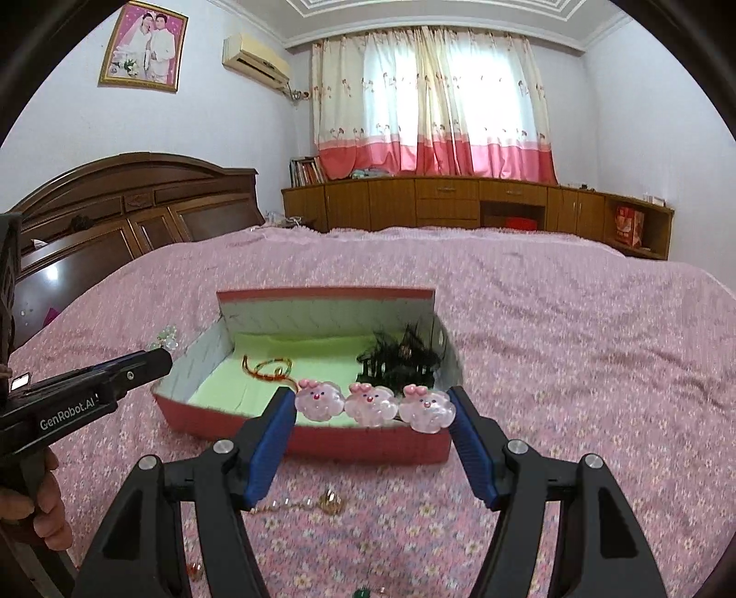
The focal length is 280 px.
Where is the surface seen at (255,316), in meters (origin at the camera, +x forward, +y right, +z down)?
(0.336, -0.143, -0.004)

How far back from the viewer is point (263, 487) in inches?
2.64

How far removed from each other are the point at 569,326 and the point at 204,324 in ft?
1.89

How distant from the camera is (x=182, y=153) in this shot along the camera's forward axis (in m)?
1.10

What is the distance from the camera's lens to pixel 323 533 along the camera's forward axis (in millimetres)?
148

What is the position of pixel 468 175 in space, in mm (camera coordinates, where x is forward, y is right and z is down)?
(2101, 847, -1236)

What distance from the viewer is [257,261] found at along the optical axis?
0.70 meters

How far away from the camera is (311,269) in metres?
0.59

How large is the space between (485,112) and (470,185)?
81.2 centimetres

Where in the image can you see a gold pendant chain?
(330,500)

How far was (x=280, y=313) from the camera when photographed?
1.084 ft

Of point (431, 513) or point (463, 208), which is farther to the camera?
point (463, 208)

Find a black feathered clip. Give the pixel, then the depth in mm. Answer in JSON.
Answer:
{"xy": [394, 364], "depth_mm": 261}

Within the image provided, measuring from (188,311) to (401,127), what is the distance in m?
2.39

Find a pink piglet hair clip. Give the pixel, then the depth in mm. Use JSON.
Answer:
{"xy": [374, 406], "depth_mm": 106}

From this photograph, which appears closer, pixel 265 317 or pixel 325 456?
pixel 325 456

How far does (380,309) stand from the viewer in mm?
310

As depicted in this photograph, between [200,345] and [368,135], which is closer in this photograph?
[200,345]

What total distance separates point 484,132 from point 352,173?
1247 mm

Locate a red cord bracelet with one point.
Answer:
(267,369)

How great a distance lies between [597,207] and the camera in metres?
1.49
